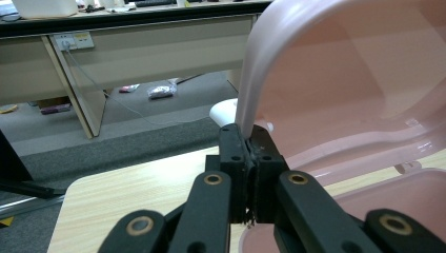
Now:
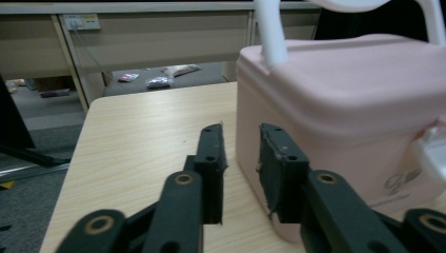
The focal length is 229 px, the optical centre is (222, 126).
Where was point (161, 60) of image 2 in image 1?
[161, 74]
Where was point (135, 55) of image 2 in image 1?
[133, 70]
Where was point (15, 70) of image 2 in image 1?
[9, 95]
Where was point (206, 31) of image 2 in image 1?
[207, 40]
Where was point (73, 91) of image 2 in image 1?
[73, 105]
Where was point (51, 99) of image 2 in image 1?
[51, 116]
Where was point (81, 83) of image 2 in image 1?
[79, 103]
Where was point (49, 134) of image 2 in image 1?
[50, 158]
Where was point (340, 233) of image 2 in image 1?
on the gripper
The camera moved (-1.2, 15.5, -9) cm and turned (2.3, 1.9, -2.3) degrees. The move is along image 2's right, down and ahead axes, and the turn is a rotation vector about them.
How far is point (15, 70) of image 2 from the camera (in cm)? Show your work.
In image 1: (9, 95)
Lens distortion: small
Corrected for the turn = (9, 95) rotated by (-2.3, -1.9, 2.3) degrees = (-3, 95)
Shift in y = 95 - 70 = 25 px
Pixels from centre = 95 - 126 = -31 px
Depth = (focal length · move down - pixels from centre · move ahead) / shift = (229 · 15.5 - (-31) · (-9)) / 25 = (3549.5 - 279) / 25 = 3270.5 / 25 = 130.8 cm
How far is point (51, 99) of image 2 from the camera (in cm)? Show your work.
In image 1: (51, 116)
Lens distortion: small
Corrected for the turn = (51, 116) rotated by (-2.3, -1.9, 2.3) degrees = (40, 118)
Shift in y = 118 - 99 = 19 px
Pixels from centre = 118 - 126 = -8 px
Depth = (focal length · move down - pixels from centre · move ahead) / shift = (229 · 15.5 - (-8) · (-9)) / 19 = (3549.5 - 72) / 19 = 3477.5 / 19 = 183.0 cm
